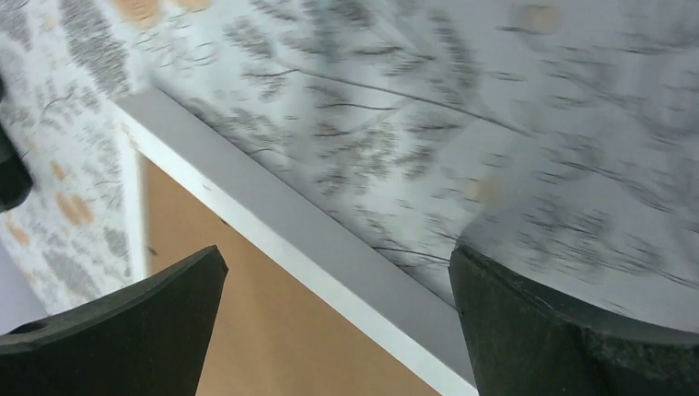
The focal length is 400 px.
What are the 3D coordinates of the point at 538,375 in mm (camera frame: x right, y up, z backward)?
(40, -38, -84)

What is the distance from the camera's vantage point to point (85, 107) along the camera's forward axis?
25.8 cm

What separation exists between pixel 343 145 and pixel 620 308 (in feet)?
0.358

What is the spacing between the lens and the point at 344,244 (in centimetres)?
17.1

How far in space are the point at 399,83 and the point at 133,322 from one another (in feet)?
0.336

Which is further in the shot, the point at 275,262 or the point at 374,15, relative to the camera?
the point at 275,262

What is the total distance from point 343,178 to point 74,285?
20.76 inches

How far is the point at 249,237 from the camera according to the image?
0.574 feet

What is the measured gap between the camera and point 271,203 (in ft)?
0.572

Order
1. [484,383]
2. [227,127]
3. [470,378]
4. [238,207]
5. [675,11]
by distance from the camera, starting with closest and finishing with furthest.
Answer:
[675,11], [484,383], [470,378], [238,207], [227,127]

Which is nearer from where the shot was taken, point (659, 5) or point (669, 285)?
point (659, 5)

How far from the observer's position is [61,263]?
0.499 m

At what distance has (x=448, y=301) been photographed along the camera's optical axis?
0.165m

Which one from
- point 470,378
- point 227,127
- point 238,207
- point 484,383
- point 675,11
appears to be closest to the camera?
point 675,11

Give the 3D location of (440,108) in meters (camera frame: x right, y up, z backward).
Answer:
(0.029, 0.029, -0.129)

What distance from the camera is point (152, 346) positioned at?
9.1 cm

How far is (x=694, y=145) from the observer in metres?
0.099

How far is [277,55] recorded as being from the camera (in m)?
0.153

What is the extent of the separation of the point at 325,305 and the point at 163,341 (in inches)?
3.50

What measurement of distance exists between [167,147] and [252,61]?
5.8 centimetres

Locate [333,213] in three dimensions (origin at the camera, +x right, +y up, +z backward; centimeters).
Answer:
(-0.7, -0.7, -17.8)

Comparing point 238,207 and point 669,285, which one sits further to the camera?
point 238,207

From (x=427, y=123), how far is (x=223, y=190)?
0.301 ft
